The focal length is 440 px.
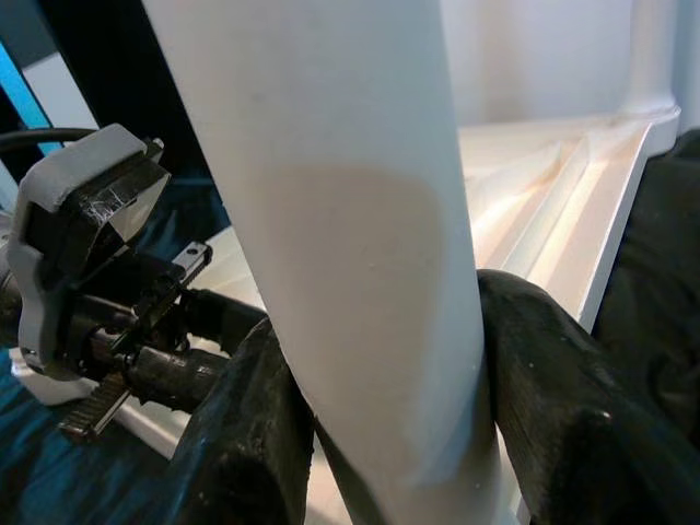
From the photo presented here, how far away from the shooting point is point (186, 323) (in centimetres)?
21.0

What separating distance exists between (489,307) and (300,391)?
1.31 inches

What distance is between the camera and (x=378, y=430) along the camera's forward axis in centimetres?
6.6

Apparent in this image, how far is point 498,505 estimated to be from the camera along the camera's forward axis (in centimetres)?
8.1

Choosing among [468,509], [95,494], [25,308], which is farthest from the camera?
[95,494]

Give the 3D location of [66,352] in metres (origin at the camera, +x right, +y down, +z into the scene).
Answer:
(-0.119, 0.040, 0.184)

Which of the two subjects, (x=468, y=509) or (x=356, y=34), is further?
(x=468, y=509)

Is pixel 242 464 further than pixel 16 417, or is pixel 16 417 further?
pixel 16 417

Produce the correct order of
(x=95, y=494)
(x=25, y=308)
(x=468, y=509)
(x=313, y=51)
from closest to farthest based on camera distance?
(x=313, y=51), (x=468, y=509), (x=25, y=308), (x=95, y=494)

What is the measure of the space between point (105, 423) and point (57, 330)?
0.141ft

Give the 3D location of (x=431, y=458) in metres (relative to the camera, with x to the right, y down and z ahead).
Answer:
(0.012, 0.031, 0.068)

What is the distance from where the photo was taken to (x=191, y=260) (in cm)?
21.4

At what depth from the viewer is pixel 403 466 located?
0.07 meters

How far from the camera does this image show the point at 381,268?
0.06 meters

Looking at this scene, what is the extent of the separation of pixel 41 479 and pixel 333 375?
29.5 cm

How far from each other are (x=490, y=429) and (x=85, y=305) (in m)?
0.17

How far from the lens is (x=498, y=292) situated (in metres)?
0.07

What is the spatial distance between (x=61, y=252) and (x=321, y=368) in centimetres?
12.8

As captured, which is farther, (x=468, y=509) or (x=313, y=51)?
(x=468, y=509)

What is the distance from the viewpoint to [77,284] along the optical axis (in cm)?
17.3

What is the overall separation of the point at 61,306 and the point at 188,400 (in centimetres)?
6.3

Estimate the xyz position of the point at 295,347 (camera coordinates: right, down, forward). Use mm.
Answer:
(-8, 13, 65)

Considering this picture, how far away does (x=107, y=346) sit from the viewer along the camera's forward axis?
175mm
